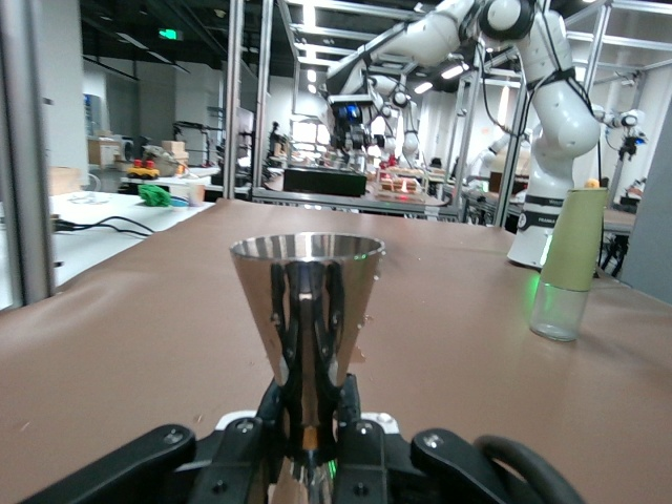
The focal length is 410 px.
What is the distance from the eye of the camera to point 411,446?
0.111m

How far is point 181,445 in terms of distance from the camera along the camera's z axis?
0.107 meters

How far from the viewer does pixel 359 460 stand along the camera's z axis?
9.8 cm

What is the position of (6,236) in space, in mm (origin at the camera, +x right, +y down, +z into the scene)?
(-419, -25, 509)

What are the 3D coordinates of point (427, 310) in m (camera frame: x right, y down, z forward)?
(0.152, 0.092, 0.698)

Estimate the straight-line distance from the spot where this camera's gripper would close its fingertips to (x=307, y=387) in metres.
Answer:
0.051

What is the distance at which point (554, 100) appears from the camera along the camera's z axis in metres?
0.952

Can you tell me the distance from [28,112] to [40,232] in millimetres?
148

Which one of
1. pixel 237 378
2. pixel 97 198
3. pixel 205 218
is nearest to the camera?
pixel 237 378

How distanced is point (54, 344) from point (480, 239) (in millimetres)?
1259

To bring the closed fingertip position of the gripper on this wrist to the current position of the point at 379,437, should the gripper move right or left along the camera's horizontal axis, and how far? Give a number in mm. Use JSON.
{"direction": "right", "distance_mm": 22}

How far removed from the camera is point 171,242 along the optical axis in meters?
0.967

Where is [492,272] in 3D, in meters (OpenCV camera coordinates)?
(0.375, 0.039, 0.991)

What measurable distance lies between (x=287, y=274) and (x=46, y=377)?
42.9 centimetres

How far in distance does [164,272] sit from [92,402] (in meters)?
0.400

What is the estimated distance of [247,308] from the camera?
2.068 feet

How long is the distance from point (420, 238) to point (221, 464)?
126.8cm

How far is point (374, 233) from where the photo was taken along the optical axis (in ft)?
4.348

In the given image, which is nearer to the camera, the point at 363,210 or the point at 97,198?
the point at 97,198

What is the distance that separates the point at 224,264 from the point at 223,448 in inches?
30.02

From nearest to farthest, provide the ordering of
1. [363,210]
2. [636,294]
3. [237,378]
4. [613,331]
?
[237,378] < [613,331] < [636,294] < [363,210]

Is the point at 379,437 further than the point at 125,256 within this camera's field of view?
No

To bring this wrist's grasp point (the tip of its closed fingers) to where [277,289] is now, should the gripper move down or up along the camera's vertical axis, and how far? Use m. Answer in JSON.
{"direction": "up", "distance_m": 0.054}

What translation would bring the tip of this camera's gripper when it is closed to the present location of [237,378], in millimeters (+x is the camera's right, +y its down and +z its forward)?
(-99, 70, 276)

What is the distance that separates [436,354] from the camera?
1.781ft

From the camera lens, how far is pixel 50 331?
1.626 ft
